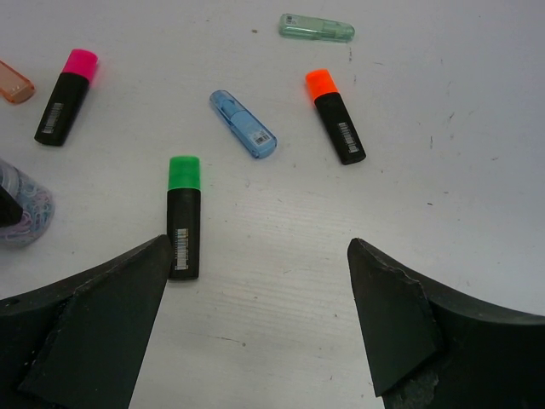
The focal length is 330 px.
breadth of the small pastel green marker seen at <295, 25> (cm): 2.4
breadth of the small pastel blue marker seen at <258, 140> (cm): 2.3
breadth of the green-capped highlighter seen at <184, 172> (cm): 2.5
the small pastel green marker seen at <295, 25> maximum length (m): 0.084
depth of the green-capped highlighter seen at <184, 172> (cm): 28.0
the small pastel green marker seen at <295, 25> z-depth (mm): 368
